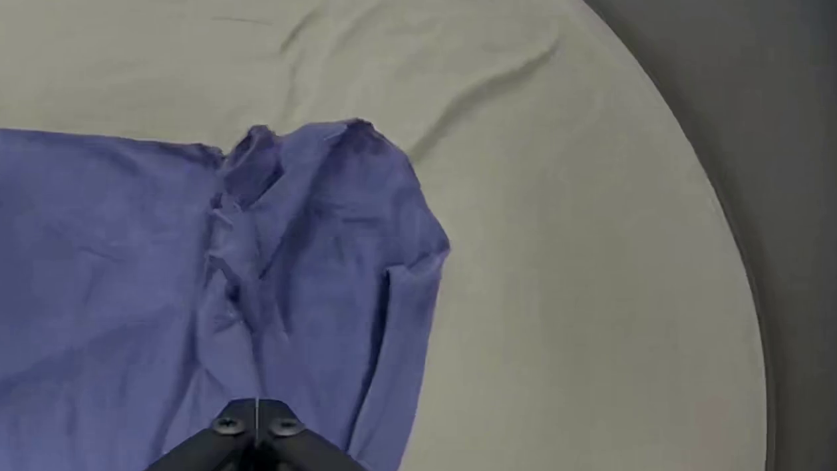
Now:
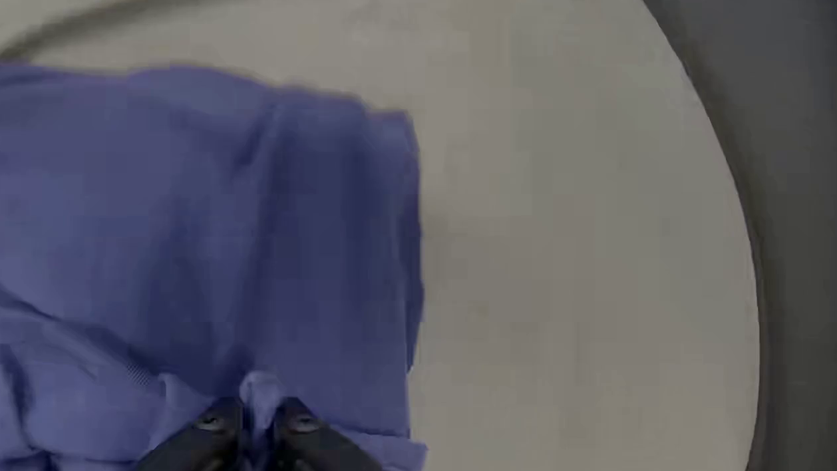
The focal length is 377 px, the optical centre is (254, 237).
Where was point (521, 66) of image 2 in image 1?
[551, 308]
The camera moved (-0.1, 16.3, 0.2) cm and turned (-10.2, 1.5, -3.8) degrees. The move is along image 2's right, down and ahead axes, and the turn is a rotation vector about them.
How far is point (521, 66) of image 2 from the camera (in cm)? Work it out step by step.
In image 1: (551, 308)
Lens distortion: too large to triangulate
Depth ≈ 23.5 cm
